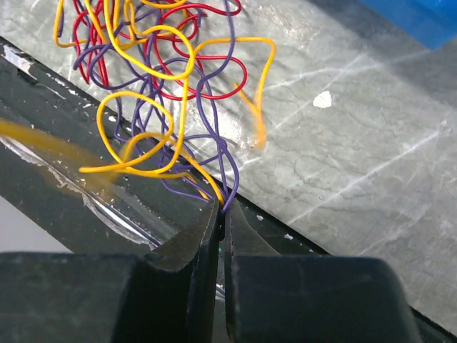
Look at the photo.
How far does the blue bin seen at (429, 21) sit to either side of the jaws, in inches?
Answer: Right 3 inches
